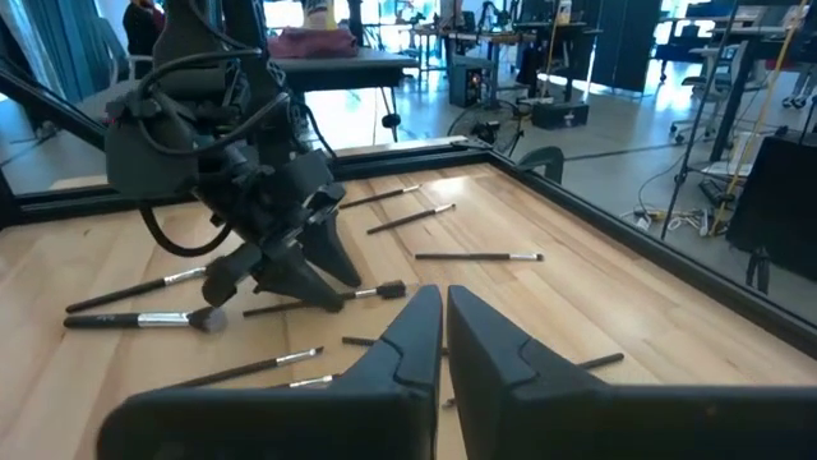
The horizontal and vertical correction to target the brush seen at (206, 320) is 182 mm to the left and 140 mm down.
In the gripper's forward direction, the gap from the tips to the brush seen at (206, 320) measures 211 mm.
